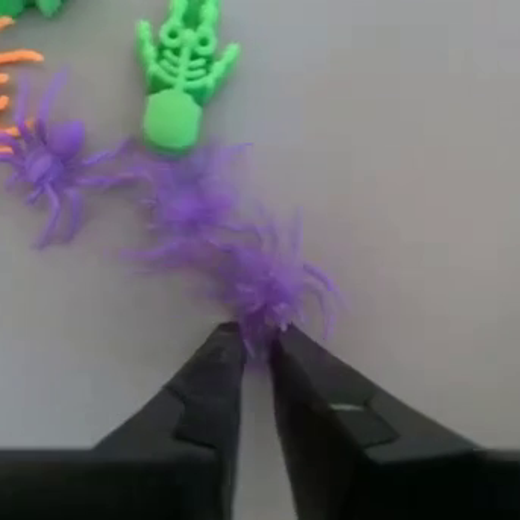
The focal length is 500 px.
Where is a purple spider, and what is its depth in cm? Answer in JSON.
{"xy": [261, 275], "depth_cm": 9.3}
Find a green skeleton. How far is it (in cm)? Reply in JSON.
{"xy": [187, 73], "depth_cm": 8.7}
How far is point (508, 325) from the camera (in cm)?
10.2
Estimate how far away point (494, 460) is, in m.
0.038
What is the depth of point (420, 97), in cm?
9.5
